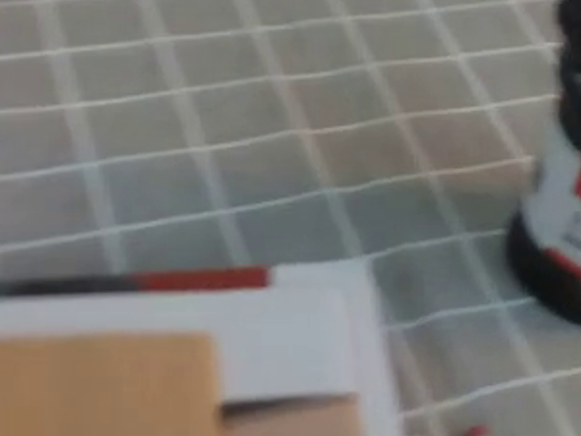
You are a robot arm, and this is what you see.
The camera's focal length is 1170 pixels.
From the viewpoint of this photo, the point at (574, 196) is 0.439 m away.
From the viewpoint of this photo, the point at (572, 386) is 0.451 m away.
From the viewpoint of this photo, the point at (268, 293) is 0.427 m away.
From the viewpoint of this photo, the point at (66, 39) is 0.578 m away.
From the viewpoint of this photo, the point at (552, 55) is 0.601 m away.
